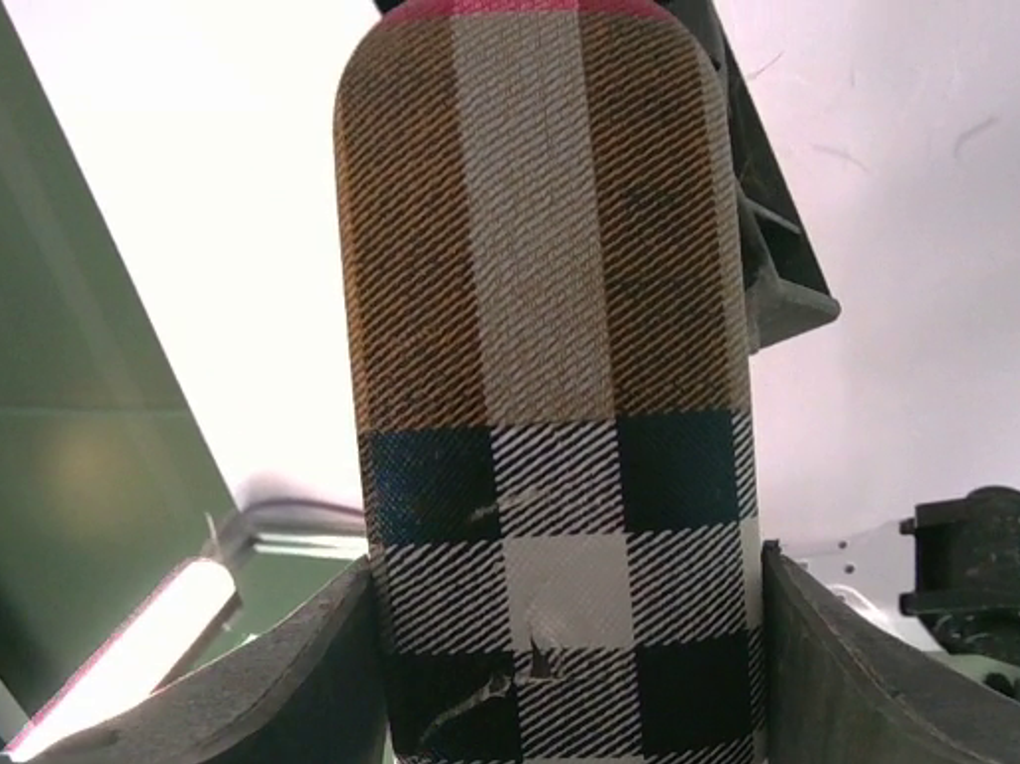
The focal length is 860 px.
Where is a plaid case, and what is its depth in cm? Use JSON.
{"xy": [531, 113], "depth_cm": 11.3}
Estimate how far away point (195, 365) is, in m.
0.980
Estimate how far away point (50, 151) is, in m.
1.193
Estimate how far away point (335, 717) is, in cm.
10.1
